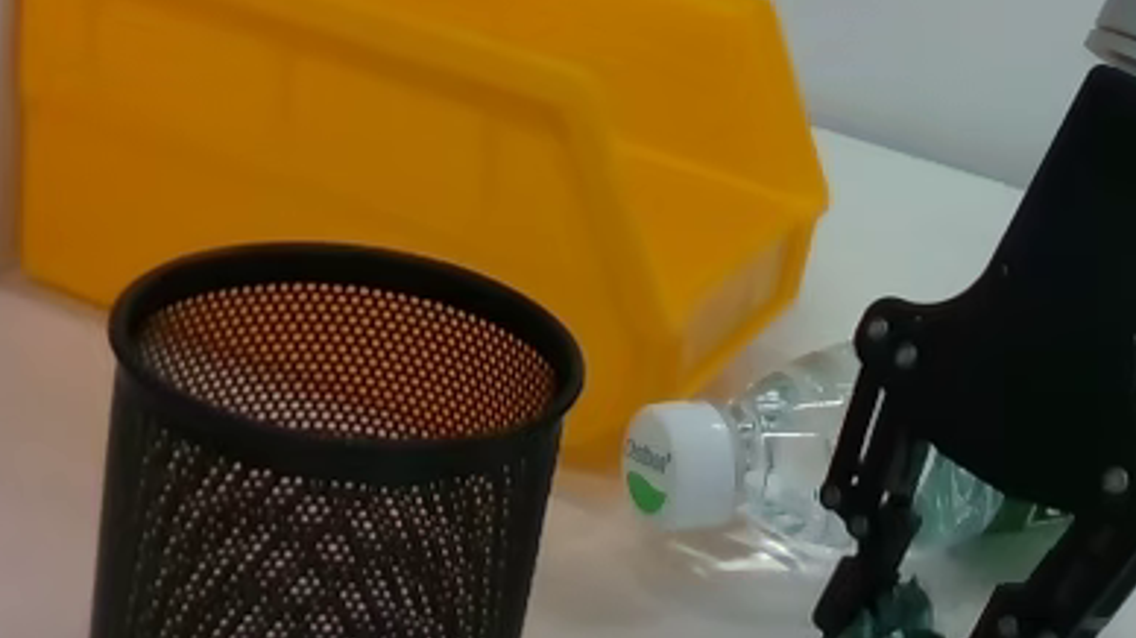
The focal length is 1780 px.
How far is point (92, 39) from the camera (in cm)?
49.5
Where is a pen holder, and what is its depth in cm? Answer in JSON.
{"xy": [332, 616], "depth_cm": 30.5}
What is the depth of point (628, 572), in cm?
46.1
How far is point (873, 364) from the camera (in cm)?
40.1
